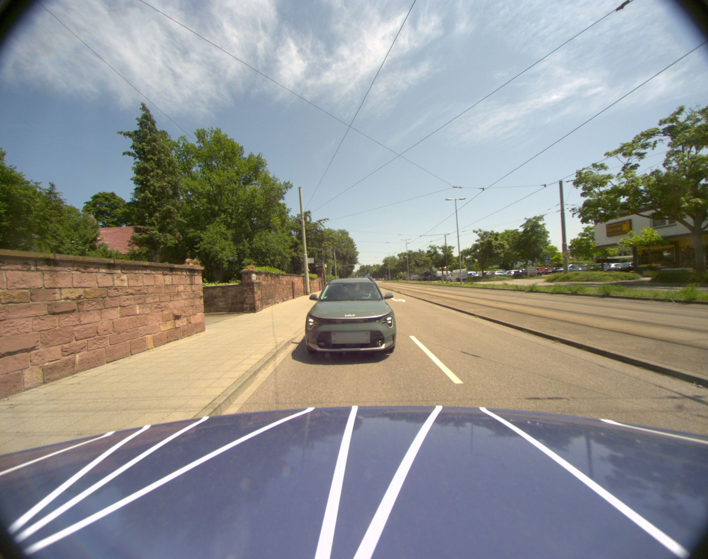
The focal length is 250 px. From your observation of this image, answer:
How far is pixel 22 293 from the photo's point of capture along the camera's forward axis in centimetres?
349

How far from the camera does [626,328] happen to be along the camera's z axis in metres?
6.44

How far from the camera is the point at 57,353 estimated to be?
386 cm

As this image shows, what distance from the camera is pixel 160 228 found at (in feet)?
43.6

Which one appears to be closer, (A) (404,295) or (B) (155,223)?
(B) (155,223)

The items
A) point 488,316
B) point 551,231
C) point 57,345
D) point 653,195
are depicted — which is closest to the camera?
point 57,345

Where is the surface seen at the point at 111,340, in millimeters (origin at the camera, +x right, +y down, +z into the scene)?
(-4612, 1103, 4695)

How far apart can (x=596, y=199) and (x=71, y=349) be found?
31.6 meters

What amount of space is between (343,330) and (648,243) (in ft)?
106

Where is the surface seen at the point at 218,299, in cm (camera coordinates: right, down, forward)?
(-679, 88, 1233)

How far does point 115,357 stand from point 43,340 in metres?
1.20

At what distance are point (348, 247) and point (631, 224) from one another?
59406 mm

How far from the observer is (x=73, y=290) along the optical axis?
13.5ft

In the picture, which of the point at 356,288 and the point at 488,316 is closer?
the point at 356,288

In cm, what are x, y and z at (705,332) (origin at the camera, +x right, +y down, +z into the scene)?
(786, 113, 558)

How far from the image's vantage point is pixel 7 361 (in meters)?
3.28

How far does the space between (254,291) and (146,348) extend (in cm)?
660

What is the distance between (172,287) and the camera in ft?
20.9

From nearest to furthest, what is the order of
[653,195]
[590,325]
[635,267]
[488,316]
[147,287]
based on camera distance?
[147,287] < [590,325] < [488,316] < [653,195] < [635,267]

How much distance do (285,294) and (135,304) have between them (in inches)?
484

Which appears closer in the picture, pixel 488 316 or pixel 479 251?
pixel 488 316

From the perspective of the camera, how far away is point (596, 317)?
26.4ft

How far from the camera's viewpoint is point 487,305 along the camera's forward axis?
479 inches
